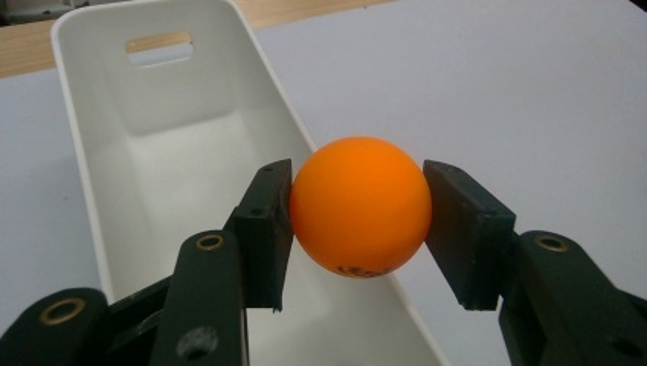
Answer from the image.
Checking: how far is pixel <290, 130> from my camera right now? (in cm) around 17.2 cm
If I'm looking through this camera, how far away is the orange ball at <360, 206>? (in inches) around 3.2 in
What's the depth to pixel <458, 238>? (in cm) around 8.1 cm
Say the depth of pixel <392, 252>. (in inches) around 3.2 in
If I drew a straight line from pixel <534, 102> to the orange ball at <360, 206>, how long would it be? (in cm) around 34.7 cm
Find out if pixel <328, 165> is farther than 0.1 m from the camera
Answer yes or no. no
